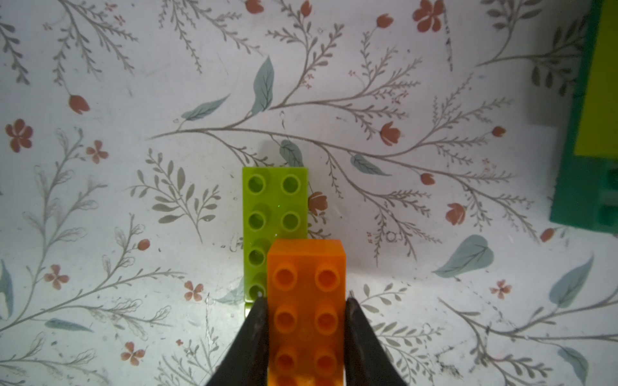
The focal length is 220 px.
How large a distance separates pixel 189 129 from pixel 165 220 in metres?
0.052

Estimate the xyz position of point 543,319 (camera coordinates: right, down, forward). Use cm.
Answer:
(13.8, 7.2, 12.6)

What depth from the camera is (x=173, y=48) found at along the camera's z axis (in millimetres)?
119

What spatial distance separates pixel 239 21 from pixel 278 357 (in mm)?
152

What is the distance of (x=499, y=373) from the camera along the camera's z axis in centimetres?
12.9

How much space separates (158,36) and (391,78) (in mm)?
130

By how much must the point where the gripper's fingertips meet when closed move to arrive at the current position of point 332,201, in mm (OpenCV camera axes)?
(14, -44, 28)

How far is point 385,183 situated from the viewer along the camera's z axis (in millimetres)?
122

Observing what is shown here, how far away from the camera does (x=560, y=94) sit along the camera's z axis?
0.117 m

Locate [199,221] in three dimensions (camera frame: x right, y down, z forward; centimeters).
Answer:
(-6.3, 1.8, 12.6)

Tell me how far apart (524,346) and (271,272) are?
159mm

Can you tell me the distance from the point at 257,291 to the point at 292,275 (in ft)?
0.119

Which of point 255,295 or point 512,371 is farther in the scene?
point 512,371

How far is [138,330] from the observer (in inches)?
5.21

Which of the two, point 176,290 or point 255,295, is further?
point 176,290

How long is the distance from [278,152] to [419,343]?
0.134m

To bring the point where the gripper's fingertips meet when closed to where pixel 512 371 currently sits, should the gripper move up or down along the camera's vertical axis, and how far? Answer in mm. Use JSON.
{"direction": "down", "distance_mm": 51}

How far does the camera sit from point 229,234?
0.127 metres

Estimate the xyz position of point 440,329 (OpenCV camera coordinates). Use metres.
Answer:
(0.079, 0.078, 0.128)

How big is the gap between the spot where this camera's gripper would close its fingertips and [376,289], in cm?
5.2

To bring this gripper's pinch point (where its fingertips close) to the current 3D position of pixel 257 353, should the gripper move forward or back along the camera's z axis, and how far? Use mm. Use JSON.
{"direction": "back", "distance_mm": 23}

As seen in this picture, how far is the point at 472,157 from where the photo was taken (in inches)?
4.73

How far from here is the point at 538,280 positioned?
12.4cm

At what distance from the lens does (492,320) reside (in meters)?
0.127
